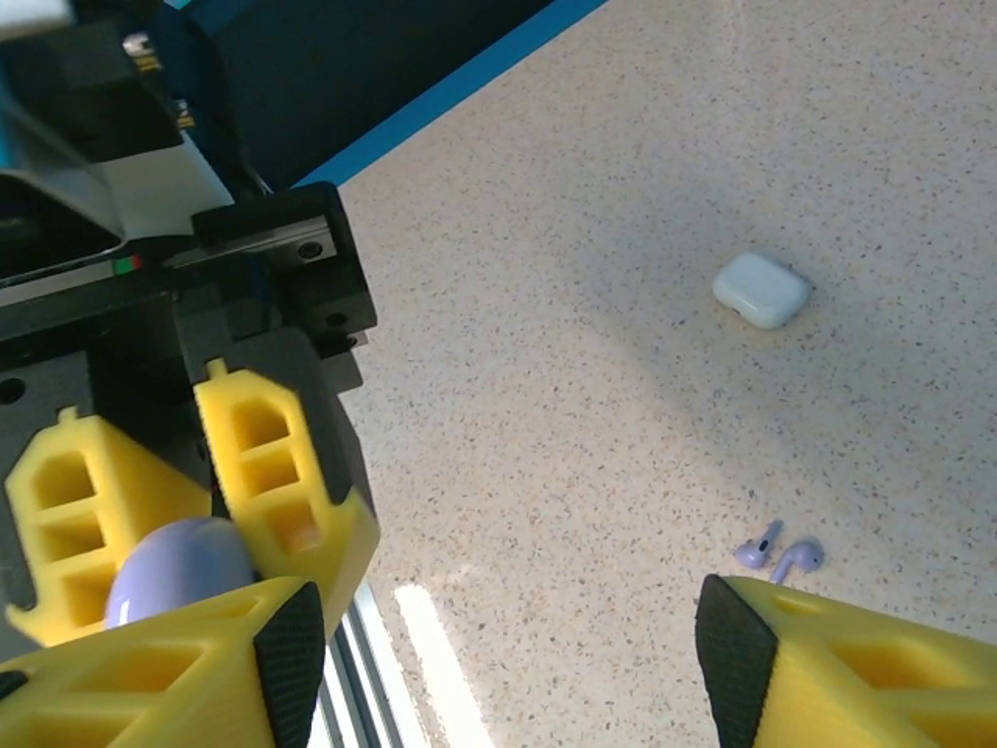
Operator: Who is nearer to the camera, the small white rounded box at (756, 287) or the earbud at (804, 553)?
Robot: the earbud
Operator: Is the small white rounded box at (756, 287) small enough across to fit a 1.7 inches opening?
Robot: no
